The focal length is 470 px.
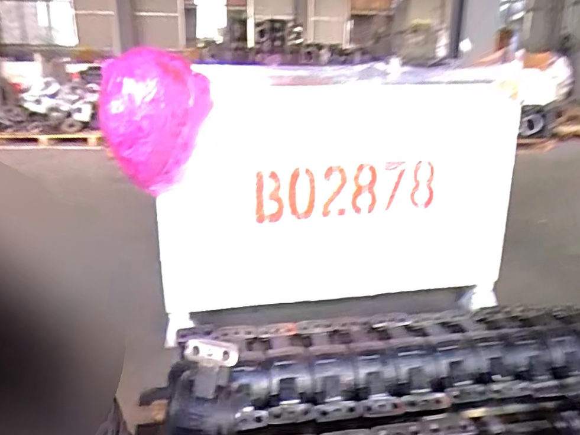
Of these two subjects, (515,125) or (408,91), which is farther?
(515,125)

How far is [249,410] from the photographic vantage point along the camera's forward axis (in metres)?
0.826

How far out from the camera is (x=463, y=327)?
1.014 metres

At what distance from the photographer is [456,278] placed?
1.422 m

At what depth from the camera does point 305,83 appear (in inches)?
44.52

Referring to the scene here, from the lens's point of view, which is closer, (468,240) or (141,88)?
(141,88)

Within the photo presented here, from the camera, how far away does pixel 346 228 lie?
1346 mm

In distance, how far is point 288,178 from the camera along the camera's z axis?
49.10 inches

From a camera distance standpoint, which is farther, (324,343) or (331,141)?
(331,141)

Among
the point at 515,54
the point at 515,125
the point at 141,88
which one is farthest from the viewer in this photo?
the point at 515,125

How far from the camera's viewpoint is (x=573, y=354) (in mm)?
954

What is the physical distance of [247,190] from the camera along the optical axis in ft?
4.041

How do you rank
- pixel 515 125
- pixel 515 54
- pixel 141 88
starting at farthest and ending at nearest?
pixel 515 125 → pixel 515 54 → pixel 141 88

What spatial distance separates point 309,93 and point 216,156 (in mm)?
280

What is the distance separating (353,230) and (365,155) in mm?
228

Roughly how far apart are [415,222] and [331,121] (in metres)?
0.400

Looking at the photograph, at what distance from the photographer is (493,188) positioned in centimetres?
145.5

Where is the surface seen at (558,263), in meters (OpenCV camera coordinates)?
(0.947, 0.162, 1.648)

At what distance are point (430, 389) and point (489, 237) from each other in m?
0.757

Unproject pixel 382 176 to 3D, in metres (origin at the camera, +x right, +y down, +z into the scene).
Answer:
(0.253, -0.112, 1.273)

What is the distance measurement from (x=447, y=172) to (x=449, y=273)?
0.304m

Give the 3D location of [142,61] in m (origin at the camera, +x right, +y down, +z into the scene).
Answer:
(-0.284, -0.301, 0.899)

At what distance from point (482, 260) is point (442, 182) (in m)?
0.293
